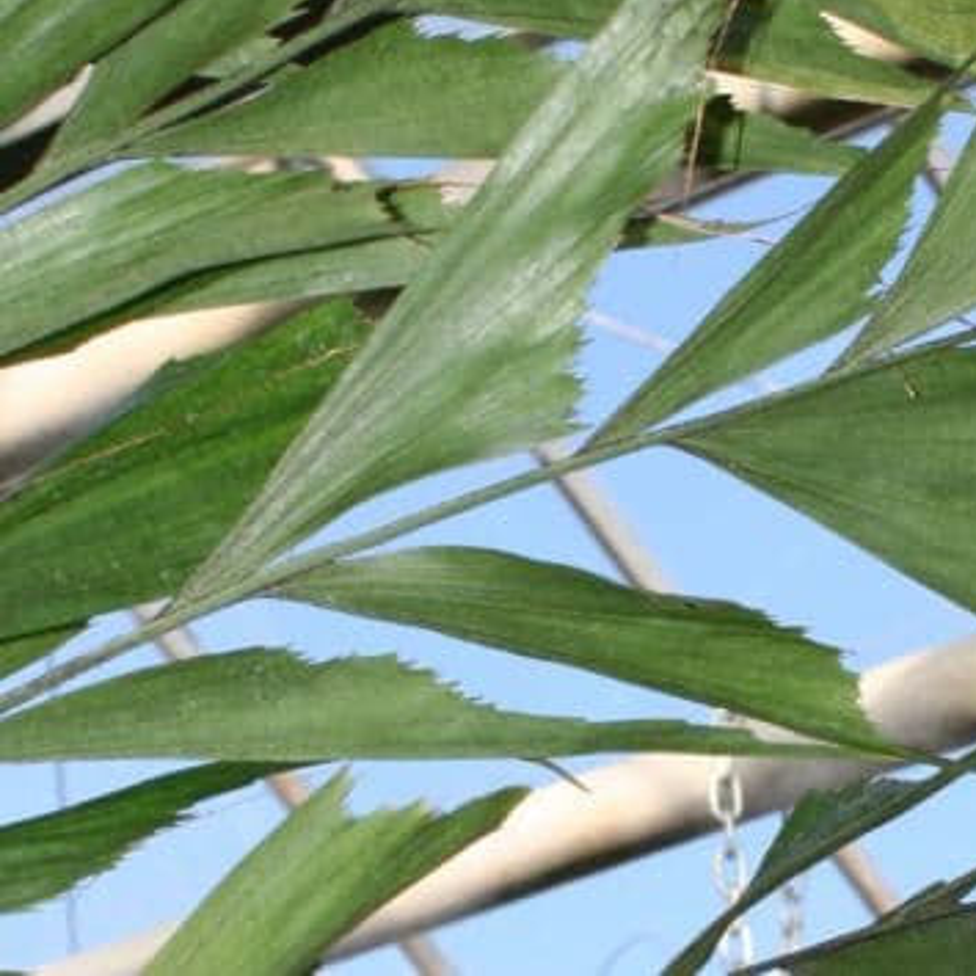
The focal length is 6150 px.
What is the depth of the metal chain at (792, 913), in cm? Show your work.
Opposite edges: (793, 884), (793, 951)
True span ≈ 4.1 cm
Apparent span = 951 - 884 = 67 px
Depth = focal length · true span / apparent span = 6150 · 4.1 / 67 = 376.3 cm
